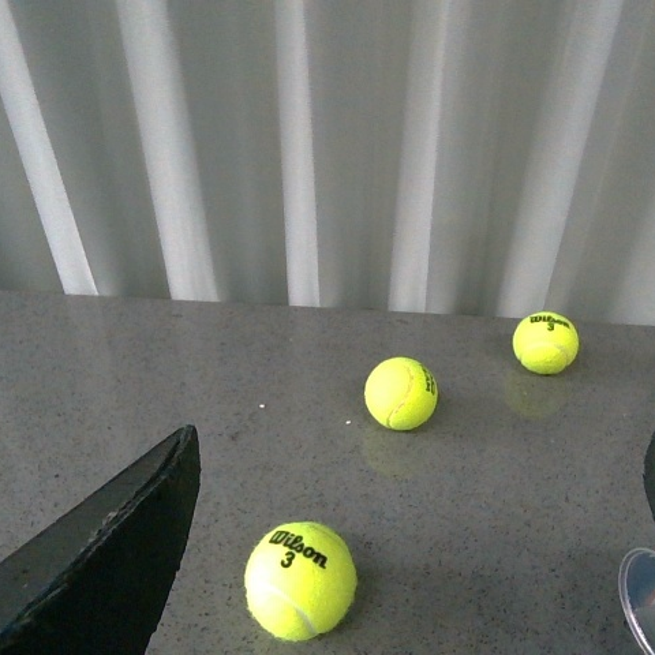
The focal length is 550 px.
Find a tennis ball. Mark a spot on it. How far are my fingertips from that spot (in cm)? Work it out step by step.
Where the fingertips would meet: at (415, 450), depth ≈ 10.2 cm
Tennis ball: at (300, 573), depth ≈ 31.2 cm
Ahead = object depth − fingertip depth = 31.2 − 10.2 = 21.0 cm
Right of the fingertips ≈ -4.7 cm
Down from the fingertips ≈ 11.6 cm
Distance = √(ahead² + right² + down²) = √(21.0² + (-4.7)² + 11.6²) = 24.4 cm
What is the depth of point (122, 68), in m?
0.58
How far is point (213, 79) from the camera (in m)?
0.58
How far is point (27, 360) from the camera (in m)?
0.57
